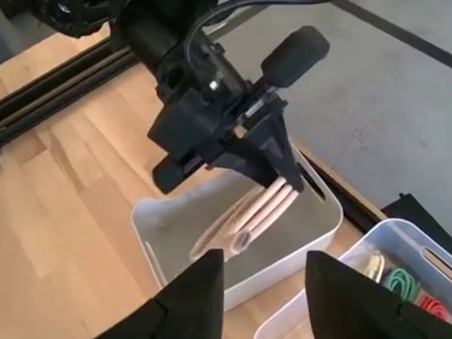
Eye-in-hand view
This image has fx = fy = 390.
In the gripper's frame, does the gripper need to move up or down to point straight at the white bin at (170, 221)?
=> down
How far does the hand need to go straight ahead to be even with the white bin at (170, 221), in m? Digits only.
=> 0.353
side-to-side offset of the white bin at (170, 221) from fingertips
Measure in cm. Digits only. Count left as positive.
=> +8.8
